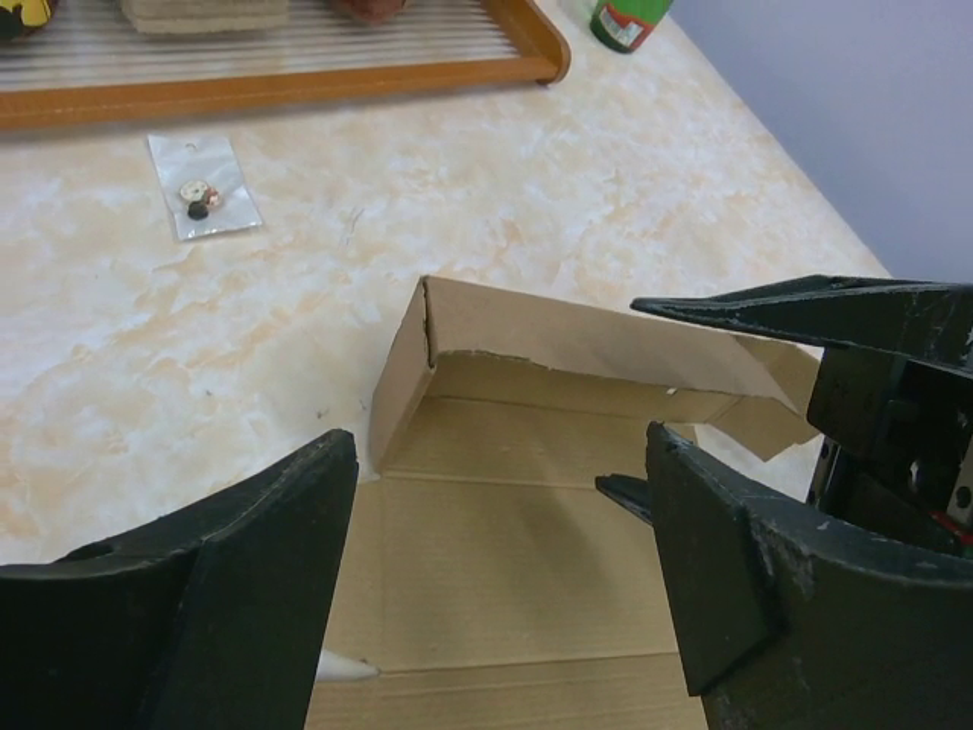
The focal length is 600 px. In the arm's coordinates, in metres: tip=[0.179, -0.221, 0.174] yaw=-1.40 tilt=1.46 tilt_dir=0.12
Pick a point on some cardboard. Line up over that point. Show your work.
Cardboard: at (502, 592)
Spot straight below the gripper: (363, 582)
Offset right in the picture ≈ 0.070 m
Offset up in the picture ≈ 0.002 m
Picture right, in the arm's axes = (cos(yaw), sin(yaw)) = (cos(-1.40), sin(-1.40)) = (0.170, -0.985)
Picture up, in the arm's axes = (-sin(yaw), cos(yaw)) = (0.985, 0.170)
Move = offset right * picture right + offset up * picture up = 0.070 * (0.170, -0.985) + 0.002 * (0.985, 0.170) = (0.014, -0.069) m
Goal = tip + move = (0.179, -0.221) + (0.014, -0.069) = (0.193, -0.290) m
Distance to move = sqrt(0.014^2 + (-0.069)^2) = 0.070 m
Lined up before the move (within 0.02 m)? 0.070 >= 0.02, so no
